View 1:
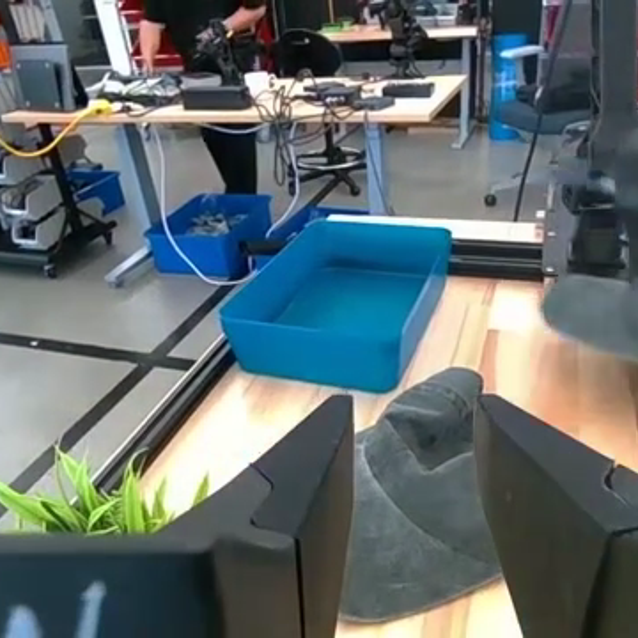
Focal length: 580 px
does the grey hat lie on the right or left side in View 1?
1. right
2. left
1
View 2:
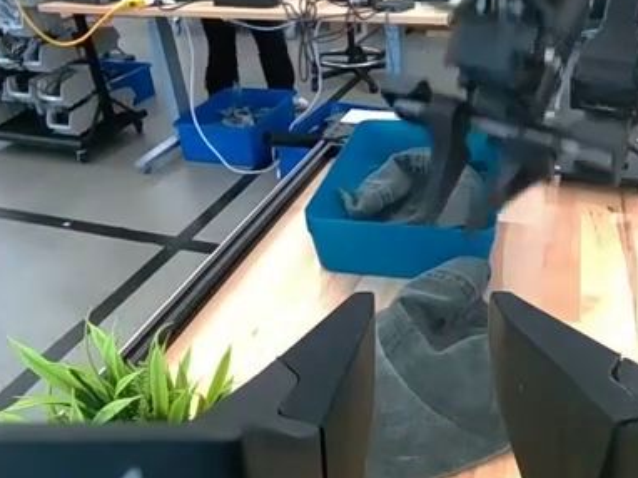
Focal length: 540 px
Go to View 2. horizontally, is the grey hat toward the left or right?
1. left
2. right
2
